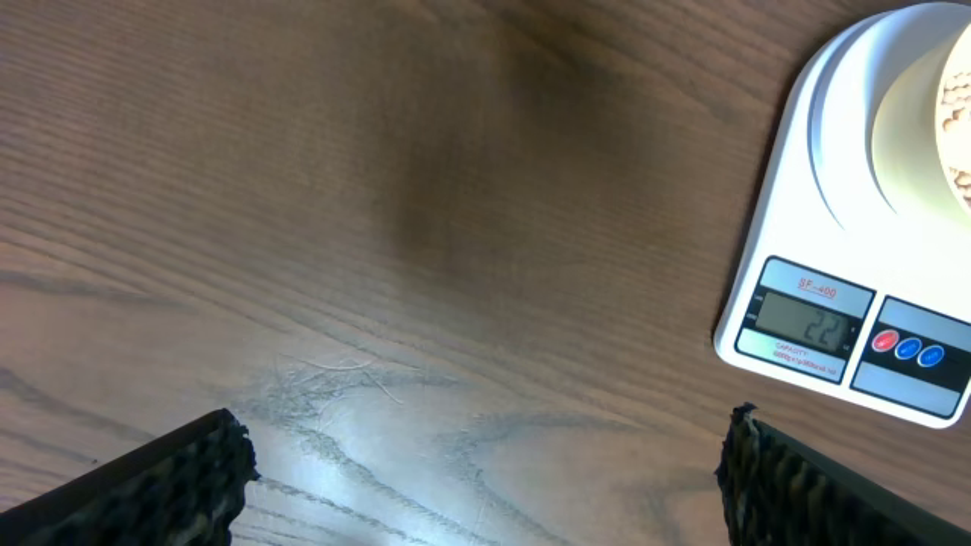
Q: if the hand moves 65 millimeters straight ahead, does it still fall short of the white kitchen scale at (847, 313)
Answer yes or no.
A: Yes.
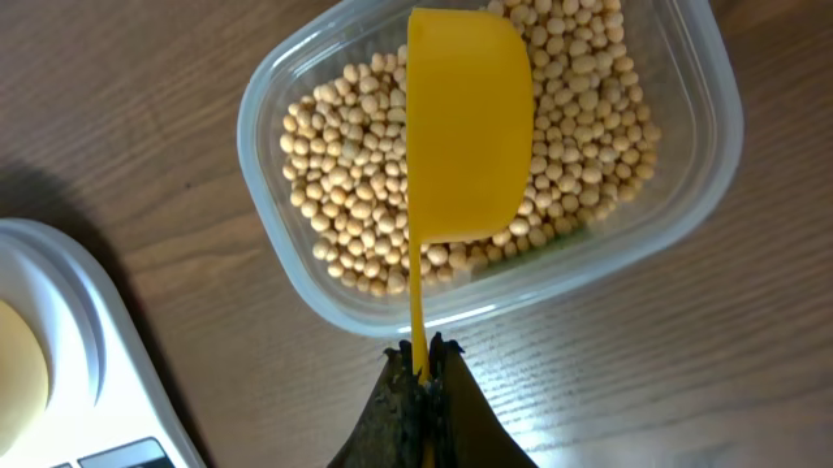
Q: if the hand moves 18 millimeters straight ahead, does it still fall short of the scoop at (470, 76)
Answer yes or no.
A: Yes.
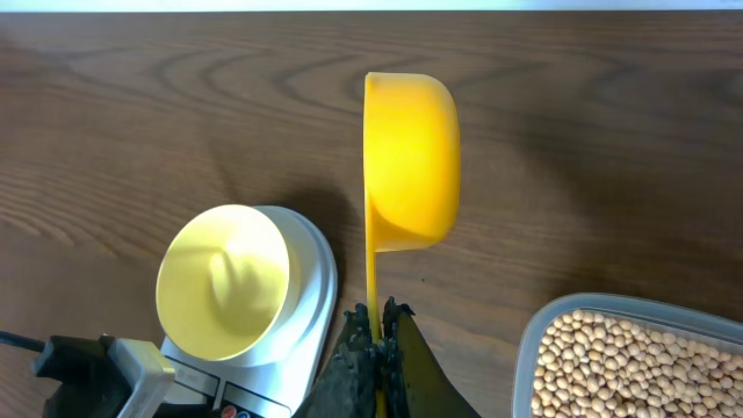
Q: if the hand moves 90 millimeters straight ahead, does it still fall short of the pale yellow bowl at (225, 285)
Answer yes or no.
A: Yes.
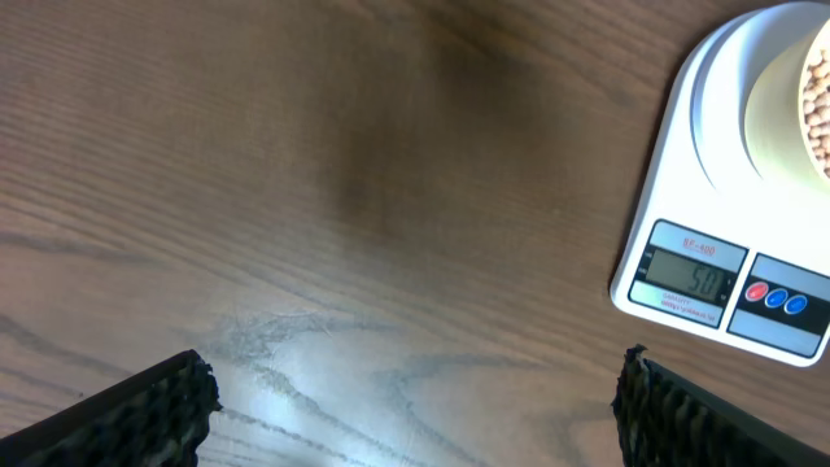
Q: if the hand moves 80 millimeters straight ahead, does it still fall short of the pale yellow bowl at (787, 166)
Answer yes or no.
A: Yes.
